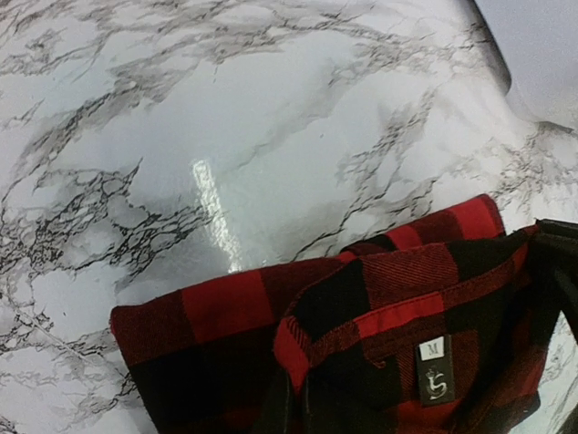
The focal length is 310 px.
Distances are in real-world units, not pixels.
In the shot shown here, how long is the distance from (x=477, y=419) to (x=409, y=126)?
19.3 cm

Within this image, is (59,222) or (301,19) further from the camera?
(301,19)

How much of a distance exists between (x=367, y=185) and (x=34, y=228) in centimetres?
20.9

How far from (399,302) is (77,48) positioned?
0.248 meters

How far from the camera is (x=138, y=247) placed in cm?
15.4

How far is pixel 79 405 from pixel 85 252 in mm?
93

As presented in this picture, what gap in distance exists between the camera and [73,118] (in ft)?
0.501

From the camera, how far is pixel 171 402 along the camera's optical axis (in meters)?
0.125

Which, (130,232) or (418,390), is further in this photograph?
(130,232)

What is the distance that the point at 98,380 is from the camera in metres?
0.135

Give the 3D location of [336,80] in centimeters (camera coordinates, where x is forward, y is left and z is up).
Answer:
(20.0, -3.3, 9.5)

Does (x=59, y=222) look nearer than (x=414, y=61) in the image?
Yes

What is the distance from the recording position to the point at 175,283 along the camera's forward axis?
15.6 cm

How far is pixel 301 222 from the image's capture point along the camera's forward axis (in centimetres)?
17.8

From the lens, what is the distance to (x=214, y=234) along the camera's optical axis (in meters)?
0.165

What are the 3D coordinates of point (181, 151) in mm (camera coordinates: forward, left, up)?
(167, 62, 38)

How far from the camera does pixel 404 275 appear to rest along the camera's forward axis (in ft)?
0.357

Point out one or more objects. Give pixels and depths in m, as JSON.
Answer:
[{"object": "collar", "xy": [363, 318], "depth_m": 0.110}]
